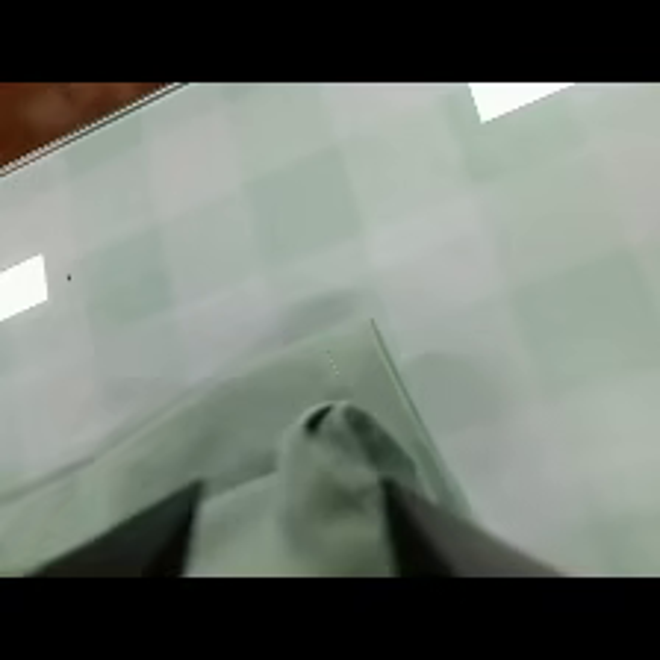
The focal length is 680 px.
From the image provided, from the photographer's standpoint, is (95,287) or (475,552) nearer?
(475,552)

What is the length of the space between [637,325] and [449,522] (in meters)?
0.10

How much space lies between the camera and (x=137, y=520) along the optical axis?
6.33 inches

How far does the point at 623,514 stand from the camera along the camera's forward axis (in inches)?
7.96

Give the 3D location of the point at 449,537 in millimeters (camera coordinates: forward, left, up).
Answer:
(152, -37, -38)

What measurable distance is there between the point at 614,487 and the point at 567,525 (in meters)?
0.02

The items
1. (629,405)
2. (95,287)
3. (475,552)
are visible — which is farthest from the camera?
(95,287)

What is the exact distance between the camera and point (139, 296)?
28.6cm

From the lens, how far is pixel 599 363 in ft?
0.70

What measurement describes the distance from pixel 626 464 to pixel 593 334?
4.2cm

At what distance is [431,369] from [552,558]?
70 millimetres

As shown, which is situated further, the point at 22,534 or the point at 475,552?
the point at 22,534

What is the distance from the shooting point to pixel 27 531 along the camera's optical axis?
0.28 m

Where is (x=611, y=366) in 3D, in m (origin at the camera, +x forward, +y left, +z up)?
(0.212, -0.102, 0.000)

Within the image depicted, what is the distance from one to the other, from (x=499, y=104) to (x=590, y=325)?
0.09 metres

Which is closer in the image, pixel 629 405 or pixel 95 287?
pixel 629 405

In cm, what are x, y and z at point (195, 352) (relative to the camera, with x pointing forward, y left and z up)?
(26.9, 3.6, 0.6)

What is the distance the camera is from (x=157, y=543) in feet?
0.49

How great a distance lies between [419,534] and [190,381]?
13.0 cm

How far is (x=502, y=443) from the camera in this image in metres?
0.22

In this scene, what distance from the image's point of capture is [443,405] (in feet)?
0.75

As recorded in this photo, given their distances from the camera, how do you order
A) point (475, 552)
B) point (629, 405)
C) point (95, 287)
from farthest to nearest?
1. point (95, 287)
2. point (629, 405)
3. point (475, 552)

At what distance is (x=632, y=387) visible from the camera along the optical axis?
20.9 centimetres
